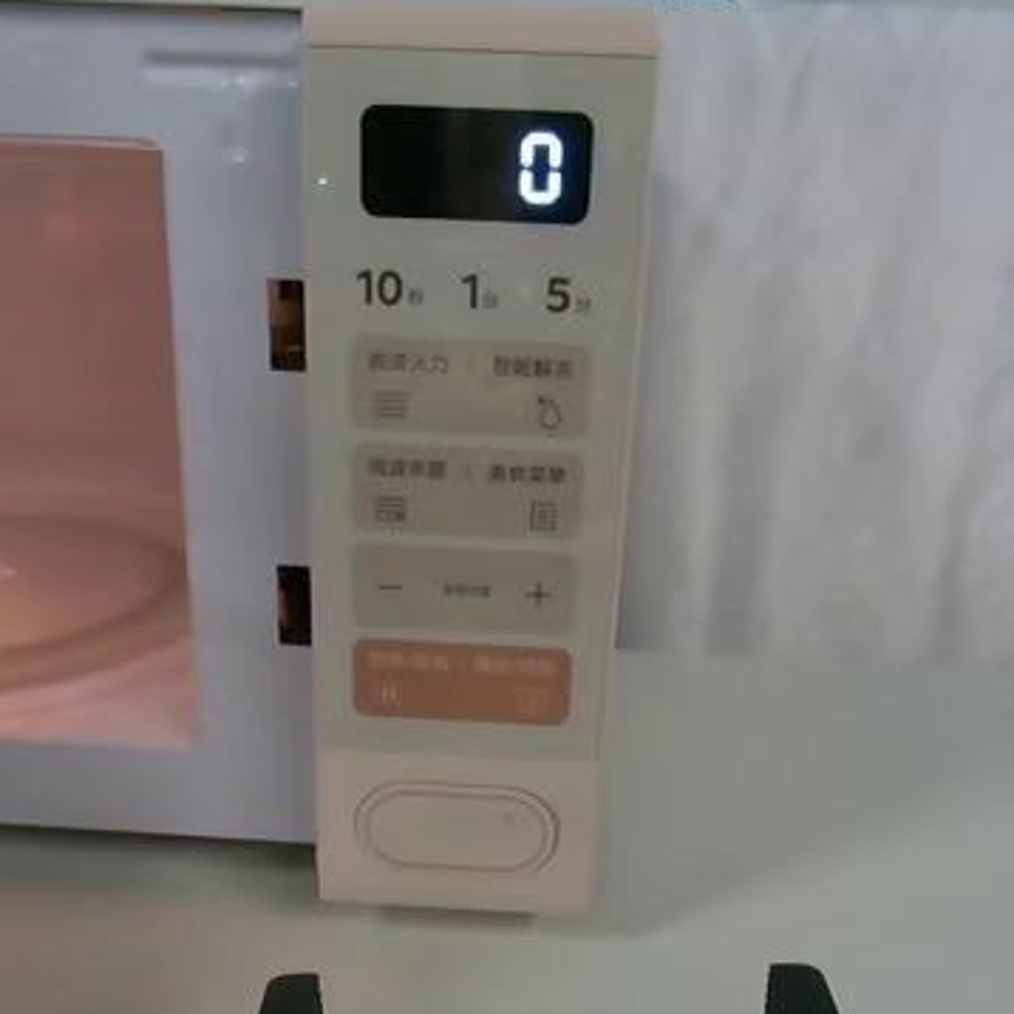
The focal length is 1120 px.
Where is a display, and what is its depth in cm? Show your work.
Location: (480, 162)
Edge pixels: (362, 161), (591, 169)
Size in pixels = √((591 − 362)² + (169 − 161)²) = 229 px
True size ≈ 5.2 cm
Distance from the camera = focal length × true size ÷ size in pixels = 1120 × 5.2 ÷ 229 = 25.4 cm
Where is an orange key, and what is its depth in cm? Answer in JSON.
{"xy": [457, 684], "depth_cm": 30.4}
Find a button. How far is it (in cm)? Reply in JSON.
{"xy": [457, 828], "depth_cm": 32.2}
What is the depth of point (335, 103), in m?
0.249
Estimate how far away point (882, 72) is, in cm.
54.2
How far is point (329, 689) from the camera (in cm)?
30.6
